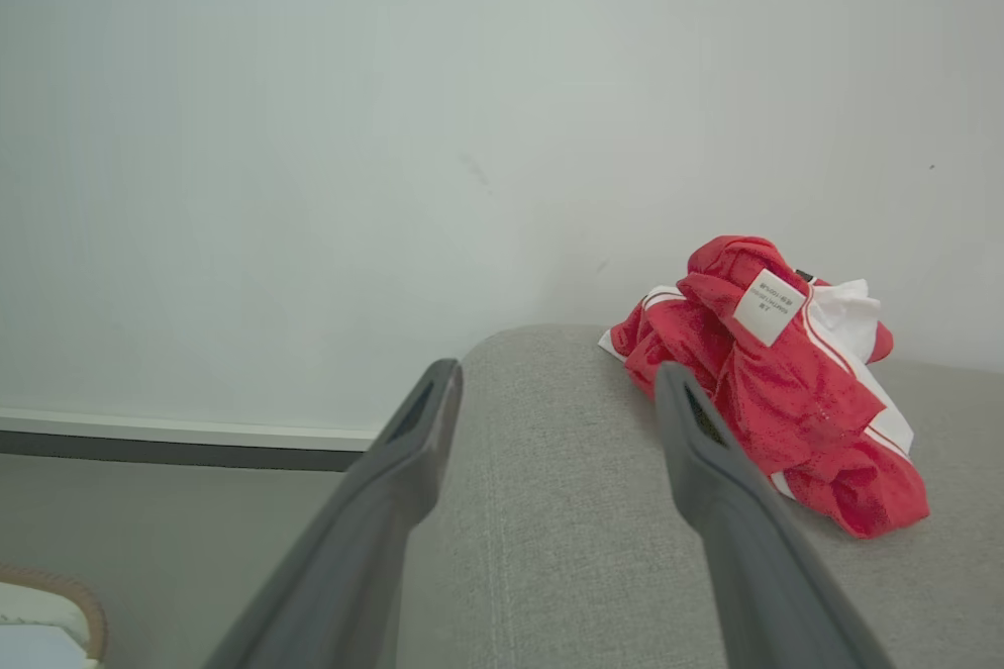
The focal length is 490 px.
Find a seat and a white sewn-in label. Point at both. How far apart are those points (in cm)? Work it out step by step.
Seat: at (575, 548), depth ~ 25.2 cm
White sewn-in label: at (770, 307), depth ~ 24.7 cm
Gap in the image plane ~ 15.9 cm
Depth gap = 25.2 - 24.7 = 0.5 cm
Distance = sqrt(gap in the image plane**2 + depth gap**2) = sqrt(15.9**2 + 0.5**2) = 15.9 cm
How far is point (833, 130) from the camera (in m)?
0.54
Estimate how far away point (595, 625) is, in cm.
21.9
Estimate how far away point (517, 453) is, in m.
0.31
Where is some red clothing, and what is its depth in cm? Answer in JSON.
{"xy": [787, 416], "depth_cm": 24.5}
